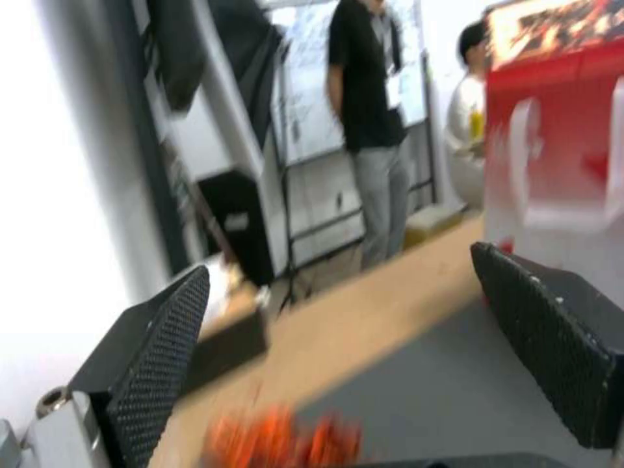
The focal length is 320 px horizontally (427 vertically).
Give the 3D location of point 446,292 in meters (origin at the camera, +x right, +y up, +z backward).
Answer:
(0.248, -0.076, -0.582)

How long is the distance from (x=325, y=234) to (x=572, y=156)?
95.23 inches

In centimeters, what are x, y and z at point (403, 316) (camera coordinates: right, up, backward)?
(16.0, -10.4, -54.9)

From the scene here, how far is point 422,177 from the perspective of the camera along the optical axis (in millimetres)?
3022

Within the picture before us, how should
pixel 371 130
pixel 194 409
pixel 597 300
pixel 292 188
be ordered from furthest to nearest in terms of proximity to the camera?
pixel 292 188
pixel 371 130
pixel 194 409
pixel 597 300

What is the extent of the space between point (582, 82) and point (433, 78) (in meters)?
2.783

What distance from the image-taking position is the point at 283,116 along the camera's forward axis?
242.0cm

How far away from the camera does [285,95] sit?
239.4 cm

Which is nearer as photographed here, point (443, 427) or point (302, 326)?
point (443, 427)

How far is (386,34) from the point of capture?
1.798m

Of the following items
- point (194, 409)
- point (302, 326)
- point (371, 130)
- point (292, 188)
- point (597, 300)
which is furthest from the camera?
point (292, 188)

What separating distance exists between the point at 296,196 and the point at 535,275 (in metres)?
2.573

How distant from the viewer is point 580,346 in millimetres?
74

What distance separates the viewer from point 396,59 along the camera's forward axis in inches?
73.69

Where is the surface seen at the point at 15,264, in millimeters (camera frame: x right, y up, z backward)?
(-463, -32, -493)

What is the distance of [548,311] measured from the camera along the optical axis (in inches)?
3.28

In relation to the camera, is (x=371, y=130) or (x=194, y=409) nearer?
(x=194, y=409)

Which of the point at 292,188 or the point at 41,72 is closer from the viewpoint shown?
the point at 41,72

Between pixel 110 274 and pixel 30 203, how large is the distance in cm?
14.1

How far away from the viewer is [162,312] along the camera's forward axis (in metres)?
0.090

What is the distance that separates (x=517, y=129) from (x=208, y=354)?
524 mm

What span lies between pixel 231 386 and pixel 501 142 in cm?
49.8

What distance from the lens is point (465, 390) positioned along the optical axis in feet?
1.292
